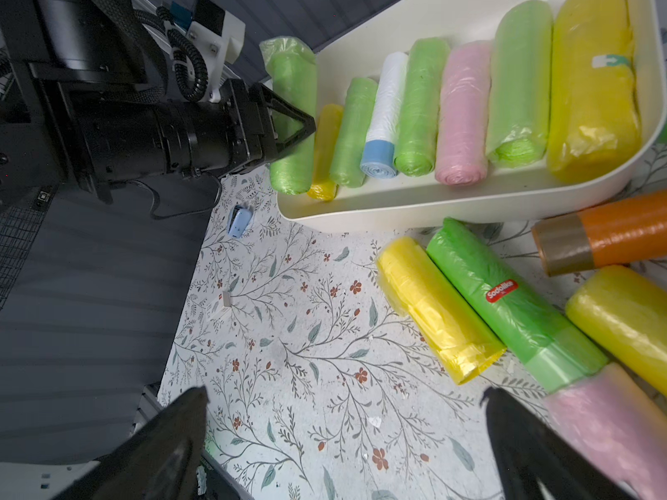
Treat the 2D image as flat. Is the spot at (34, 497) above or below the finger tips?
below
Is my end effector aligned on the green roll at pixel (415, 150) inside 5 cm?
no
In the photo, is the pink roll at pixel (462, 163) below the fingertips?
no
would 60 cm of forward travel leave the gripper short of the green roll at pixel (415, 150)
no
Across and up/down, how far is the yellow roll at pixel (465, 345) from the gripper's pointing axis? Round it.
right by 9 cm, down by 8 cm
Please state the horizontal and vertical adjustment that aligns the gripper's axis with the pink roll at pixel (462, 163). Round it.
right by 11 cm, up by 3 cm
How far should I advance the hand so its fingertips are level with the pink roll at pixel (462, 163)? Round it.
21 cm
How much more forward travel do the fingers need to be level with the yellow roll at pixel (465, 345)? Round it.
10 cm
